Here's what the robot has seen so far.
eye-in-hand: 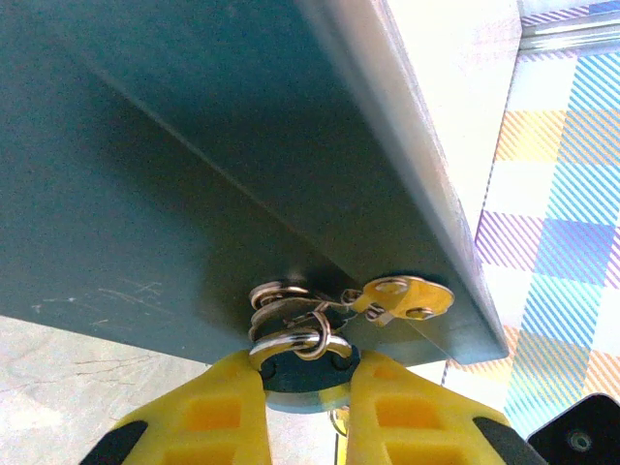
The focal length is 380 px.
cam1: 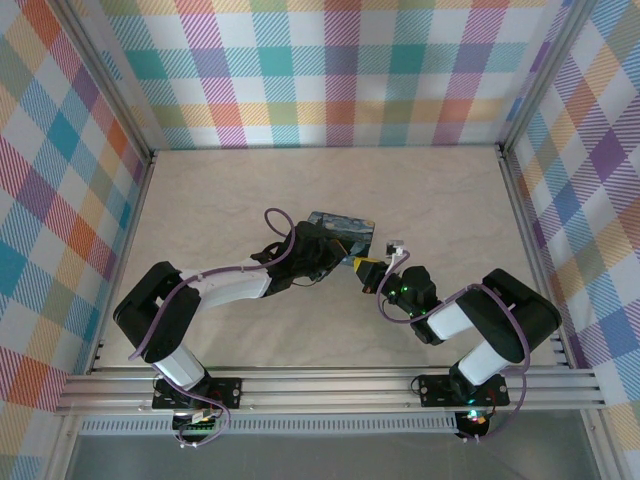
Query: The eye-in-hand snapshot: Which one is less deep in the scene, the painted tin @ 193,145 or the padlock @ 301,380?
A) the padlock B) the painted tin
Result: B) the painted tin
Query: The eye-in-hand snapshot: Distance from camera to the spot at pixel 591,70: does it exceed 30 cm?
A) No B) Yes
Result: B) Yes
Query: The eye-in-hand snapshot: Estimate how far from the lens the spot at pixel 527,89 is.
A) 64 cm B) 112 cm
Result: A) 64 cm
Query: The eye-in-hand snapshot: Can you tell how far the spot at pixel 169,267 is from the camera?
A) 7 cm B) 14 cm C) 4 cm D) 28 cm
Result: A) 7 cm
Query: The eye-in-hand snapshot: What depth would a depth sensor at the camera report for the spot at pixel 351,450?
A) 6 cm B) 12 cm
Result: A) 6 cm
